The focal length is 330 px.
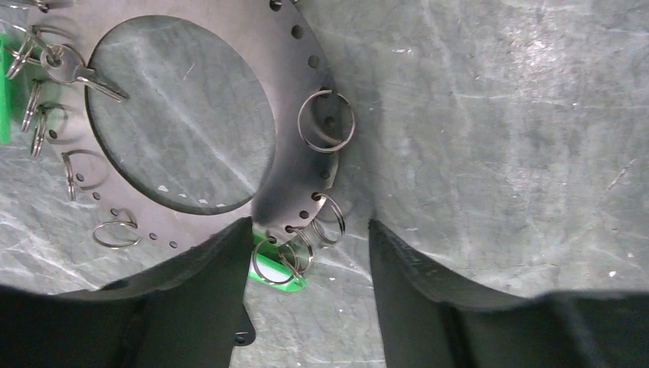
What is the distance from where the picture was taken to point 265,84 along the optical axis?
0.422 ft

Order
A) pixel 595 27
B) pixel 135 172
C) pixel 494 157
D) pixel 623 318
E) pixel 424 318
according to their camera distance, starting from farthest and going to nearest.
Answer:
1. pixel 135 172
2. pixel 494 157
3. pixel 595 27
4. pixel 424 318
5. pixel 623 318

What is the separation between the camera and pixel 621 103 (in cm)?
11.2

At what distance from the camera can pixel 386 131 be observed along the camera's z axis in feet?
0.426

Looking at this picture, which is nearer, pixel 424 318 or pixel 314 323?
pixel 424 318

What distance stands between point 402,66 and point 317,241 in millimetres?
87

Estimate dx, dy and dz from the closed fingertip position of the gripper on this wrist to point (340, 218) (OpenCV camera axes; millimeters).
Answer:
(14, -2, 3)

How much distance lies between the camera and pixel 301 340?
0.198 meters

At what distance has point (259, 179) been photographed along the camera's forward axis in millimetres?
149

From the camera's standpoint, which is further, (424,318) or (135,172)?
(135,172)

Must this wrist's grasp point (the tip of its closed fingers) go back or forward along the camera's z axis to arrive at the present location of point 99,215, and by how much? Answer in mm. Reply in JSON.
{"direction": "forward", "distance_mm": 26}

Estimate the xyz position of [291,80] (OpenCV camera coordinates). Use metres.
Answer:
(-0.012, -0.040, 0.126)

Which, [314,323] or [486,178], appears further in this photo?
[314,323]

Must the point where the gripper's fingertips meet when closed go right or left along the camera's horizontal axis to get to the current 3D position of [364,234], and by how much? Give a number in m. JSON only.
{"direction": "right", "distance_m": 0.025}

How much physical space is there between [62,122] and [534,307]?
0.190m

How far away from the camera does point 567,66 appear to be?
110mm

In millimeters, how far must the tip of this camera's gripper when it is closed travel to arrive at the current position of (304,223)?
8

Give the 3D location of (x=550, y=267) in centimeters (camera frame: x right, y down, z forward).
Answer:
(10.2, 3.6, 14.7)

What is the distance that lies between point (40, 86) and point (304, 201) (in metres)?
0.128

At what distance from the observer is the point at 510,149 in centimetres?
12.6

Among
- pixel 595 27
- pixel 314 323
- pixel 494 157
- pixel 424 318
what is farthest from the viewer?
pixel 314 323

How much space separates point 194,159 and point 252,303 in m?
0.090

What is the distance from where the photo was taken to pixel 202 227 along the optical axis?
6.62 inches

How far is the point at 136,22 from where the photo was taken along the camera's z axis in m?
0.125

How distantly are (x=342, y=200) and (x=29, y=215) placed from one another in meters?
0.178

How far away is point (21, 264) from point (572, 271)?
309mm

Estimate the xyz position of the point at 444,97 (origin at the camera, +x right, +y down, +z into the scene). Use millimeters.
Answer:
(44, -32, 121)
